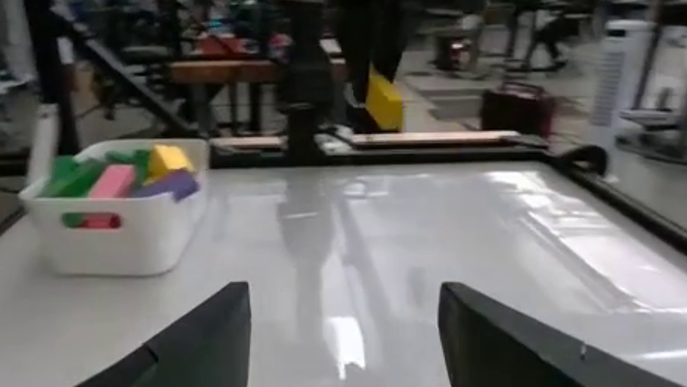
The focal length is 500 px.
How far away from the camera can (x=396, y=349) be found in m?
0.368

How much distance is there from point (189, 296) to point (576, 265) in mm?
365

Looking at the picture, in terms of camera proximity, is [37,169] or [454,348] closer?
[454,348]

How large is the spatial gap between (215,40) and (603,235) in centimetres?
206.2

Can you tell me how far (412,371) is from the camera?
0.347 m

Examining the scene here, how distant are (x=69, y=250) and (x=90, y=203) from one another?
0.059 m

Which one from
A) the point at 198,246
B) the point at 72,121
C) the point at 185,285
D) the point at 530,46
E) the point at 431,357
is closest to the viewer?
the point at 431,357

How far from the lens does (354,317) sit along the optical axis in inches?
15.90

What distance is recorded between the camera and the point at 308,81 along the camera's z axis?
0.705 m

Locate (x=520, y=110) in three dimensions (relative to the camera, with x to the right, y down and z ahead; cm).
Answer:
(113.3, -53.3, 342.1)

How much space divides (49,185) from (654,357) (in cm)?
52.1

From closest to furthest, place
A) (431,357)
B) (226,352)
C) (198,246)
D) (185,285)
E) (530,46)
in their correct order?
(226,352)
(431,357)
(185,285)
(198,246)
(530,46)

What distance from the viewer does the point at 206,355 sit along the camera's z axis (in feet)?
0.228

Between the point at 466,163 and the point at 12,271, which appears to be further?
the point at 466,163

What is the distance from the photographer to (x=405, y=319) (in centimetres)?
40.5

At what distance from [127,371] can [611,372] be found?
6.5 centimetres

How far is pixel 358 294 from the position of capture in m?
0.437

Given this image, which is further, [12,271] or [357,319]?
[12,271]

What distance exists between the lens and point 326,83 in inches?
28.14

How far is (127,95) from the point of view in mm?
711

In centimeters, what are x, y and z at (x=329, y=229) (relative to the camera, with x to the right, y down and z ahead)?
(-1.7, 4.0, 56.2)

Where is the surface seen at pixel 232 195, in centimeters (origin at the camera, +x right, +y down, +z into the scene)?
(-14.8, 0.3, 65.2)

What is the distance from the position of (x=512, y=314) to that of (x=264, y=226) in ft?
1.596
